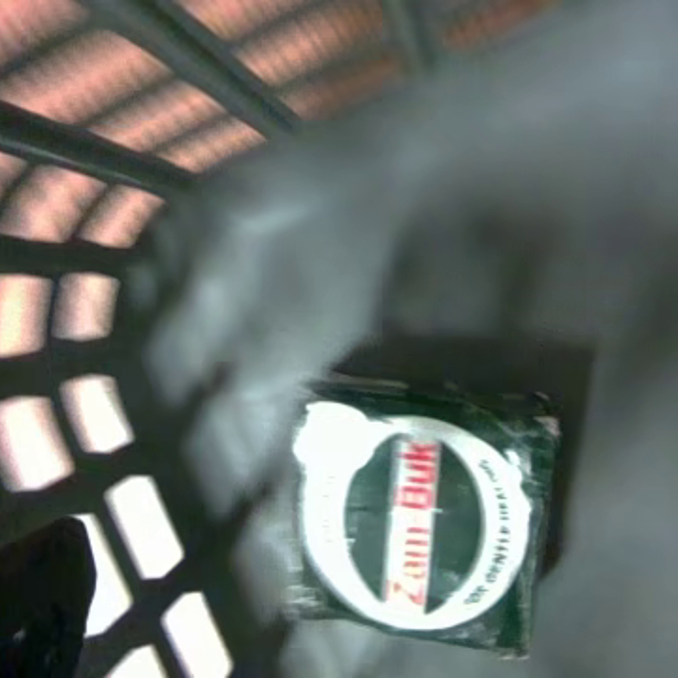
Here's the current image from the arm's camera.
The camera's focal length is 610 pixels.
if the hand moves 70 millimeters straight ahead, does it still fall short of the green packet seen at 426,462
A. Yes
B. No
B. No
If the gripper were to line up with the green packet seen at 426,462, would it shift left or right?
A. left
B. right
B. right
